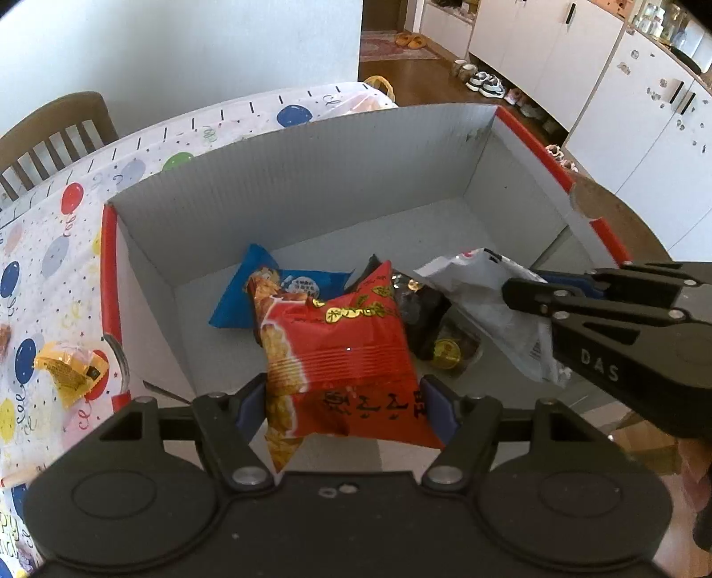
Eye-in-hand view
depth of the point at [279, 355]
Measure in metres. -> Maybe 0.127 metres.
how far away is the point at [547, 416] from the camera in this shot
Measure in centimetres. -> Looks like 7.7 centimetres.
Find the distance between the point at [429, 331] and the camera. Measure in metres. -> It's 0.202 metres away.
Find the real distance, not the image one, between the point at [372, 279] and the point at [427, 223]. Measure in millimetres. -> I get 139 millimetres.
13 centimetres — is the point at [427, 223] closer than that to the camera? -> No.
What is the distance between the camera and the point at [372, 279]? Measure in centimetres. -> Around 15.3 centimetres.
